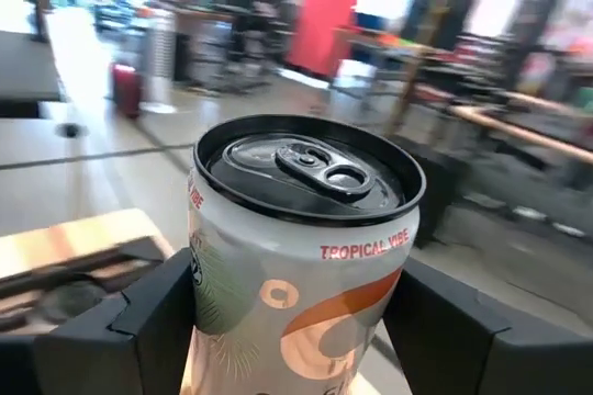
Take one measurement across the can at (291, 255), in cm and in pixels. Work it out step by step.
Real size ≈ 4.8 cm
Edge pixels: (192, 255), (406, 255)
Size in the image = 406 - 192 = 214 px
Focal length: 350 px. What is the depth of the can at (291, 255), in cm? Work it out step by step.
Depth = focal length × real size / size in the image = 350 × 4.8 / 214 = 7.9 cm
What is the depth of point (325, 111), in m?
4.589
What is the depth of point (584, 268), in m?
2.436
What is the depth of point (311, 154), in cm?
9.2
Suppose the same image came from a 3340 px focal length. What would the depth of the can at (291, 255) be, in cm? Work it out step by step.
Depth = focal length × real size / size in the image = 3340 × 4.8 / 214 = 74.9 cm
